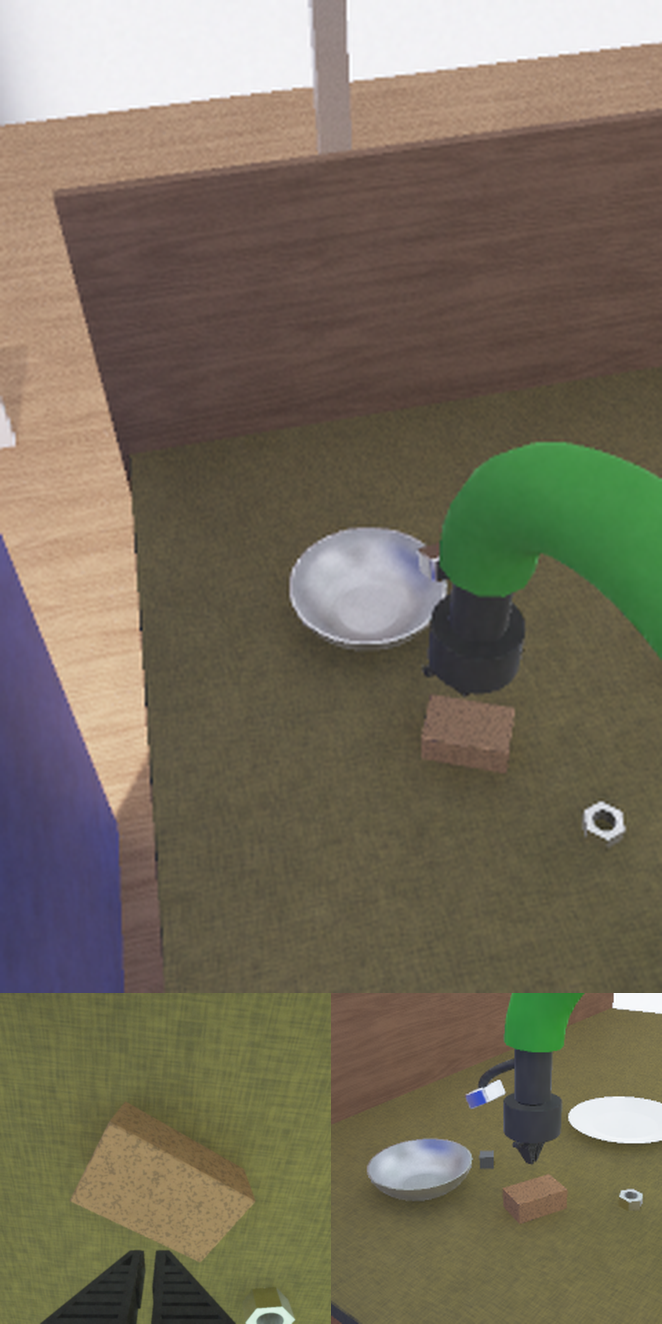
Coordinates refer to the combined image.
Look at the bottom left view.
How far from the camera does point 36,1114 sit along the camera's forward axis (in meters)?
0.16

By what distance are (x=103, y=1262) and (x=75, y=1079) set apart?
0.458 ft

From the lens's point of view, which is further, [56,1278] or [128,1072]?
[56,1278]

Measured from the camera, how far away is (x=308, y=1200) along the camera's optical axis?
176 mm

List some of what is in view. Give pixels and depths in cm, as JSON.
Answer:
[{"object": "nut", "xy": [267, 1304], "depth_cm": 20.3}, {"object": "box", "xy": [162, 1185], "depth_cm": 13.7}]

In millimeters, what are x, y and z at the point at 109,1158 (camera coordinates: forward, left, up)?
(133, 27, 0)

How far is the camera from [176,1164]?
0.432 ft

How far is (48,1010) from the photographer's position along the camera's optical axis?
138 mm

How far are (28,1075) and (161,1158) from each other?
0.09 m

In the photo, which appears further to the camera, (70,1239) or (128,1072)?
(70,1239)

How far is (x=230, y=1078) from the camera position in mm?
146

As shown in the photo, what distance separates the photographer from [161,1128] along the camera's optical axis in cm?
15.2

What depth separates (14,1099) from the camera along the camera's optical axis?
16.1 centimetres

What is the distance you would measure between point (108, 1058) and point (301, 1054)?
0.326ft

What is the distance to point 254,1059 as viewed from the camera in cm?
14.0

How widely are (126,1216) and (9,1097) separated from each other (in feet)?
0.31

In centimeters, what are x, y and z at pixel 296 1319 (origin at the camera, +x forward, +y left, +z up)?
(23.0, -11.2, -13.6)

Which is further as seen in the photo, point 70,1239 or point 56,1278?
point 56,1278
